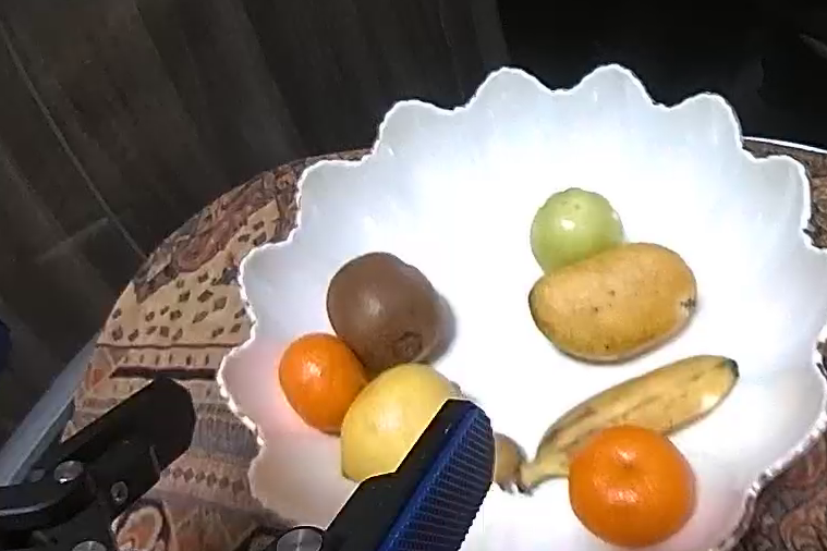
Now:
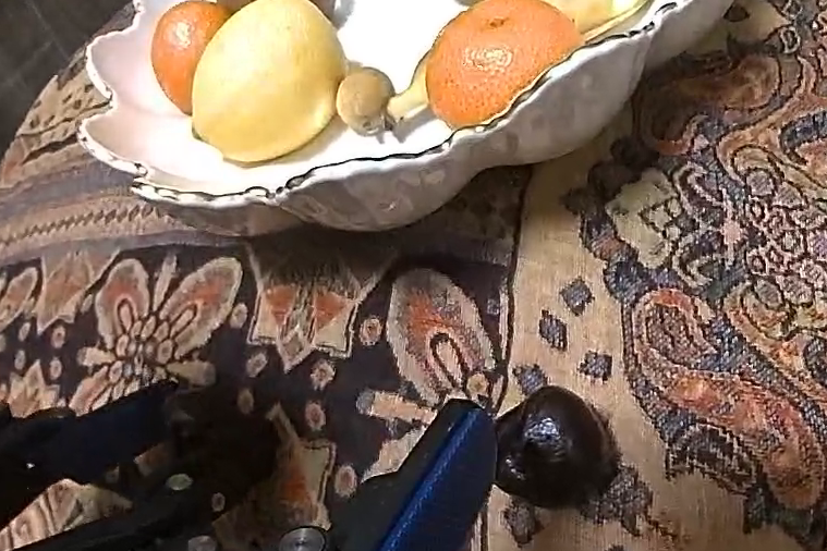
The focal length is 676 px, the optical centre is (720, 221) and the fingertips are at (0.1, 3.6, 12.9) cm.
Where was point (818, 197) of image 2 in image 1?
out of view
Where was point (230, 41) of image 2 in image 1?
[378, 417]
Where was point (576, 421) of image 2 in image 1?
out of view
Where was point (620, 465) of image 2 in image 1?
out of view
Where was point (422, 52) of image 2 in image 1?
[546, 434]
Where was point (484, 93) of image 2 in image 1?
[623, 529]
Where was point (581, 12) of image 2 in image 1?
[677, 415]
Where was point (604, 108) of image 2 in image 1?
[716, 545]
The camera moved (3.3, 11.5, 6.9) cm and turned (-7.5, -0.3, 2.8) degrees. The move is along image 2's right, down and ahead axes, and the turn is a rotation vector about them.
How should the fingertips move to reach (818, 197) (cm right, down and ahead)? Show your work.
Same point in image 1: out of view, so can't triangulate
Estimated depth ≈ 19.8 cm
Right of the camera = (x − centre x) × depth / focal length = (818 − 720) × 19.8 / 676 = 2.9 cm
Down from the camera = (y − centre y) × depth / focal length = (197 − 221) × 19.8 / 676 = -0.7 cm
From the fingertips = (right, down, depth) − fingertips = (2.9, -0.7, 19.8) − (0.1, 3.6, 12.9) = (2.8, -4.3, 6.9) cm
Between the fingers? no
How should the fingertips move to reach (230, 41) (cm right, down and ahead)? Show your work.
Same point in image 1: (378, 417)
Lens distortion: too large to triangulate
Estimated depth ≈ 17.7 cm
Right of the camera ≈ -16.5 cm
Down from the camera ≈ -6.0 cm
From the fingertips = (right, down, depth) − fingertips = (-16.5, -6.0, 17.7) − (0.1, 3.6, 12.9) = (-16.6, -9.6, 4.8) cm
Between the fingers? no
